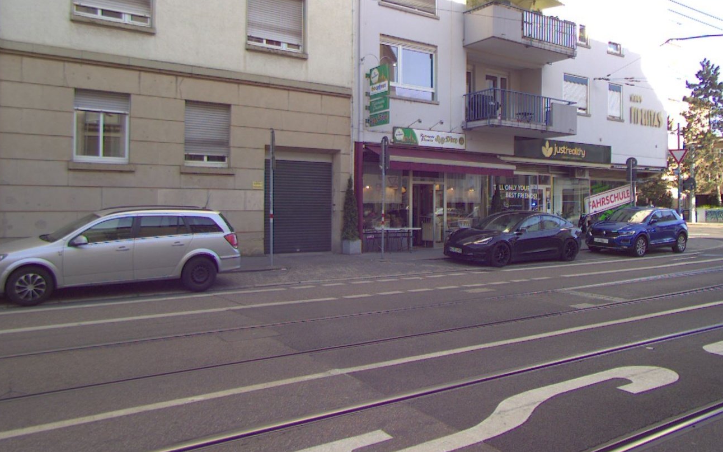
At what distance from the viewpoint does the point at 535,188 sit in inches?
979

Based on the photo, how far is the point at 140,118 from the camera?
13.4 meters

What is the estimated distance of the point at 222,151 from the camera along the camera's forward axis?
48.2ft

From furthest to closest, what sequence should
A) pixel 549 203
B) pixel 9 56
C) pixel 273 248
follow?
pixel 549 203
pixel 273 248
pixel 9 56

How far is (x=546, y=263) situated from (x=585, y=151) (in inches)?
408

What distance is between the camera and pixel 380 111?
52.7 feet

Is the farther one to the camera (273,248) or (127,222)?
(273,248)

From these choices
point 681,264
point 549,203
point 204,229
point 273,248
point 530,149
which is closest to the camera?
point 204,229

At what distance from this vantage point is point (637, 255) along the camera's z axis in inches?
635

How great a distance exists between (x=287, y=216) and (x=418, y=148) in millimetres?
4873

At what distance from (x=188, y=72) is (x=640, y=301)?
11331mm

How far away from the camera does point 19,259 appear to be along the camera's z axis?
8900mm

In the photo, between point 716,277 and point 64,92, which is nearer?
point 716,277

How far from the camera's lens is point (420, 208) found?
2313 cm

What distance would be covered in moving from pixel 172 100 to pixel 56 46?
268 cm

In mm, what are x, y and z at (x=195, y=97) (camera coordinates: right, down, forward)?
(-4295, -3196, 14191)

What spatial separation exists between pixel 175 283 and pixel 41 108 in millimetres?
5249

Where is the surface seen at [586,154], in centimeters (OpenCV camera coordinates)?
(939, -289, 2267)

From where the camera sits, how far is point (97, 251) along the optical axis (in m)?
9.48

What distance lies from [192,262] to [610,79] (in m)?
20.4

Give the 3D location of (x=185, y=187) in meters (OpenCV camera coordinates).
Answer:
(-4.45, -0.94, 14.03)

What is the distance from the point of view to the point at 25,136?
12163 millimetres

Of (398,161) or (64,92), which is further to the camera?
(398,161)
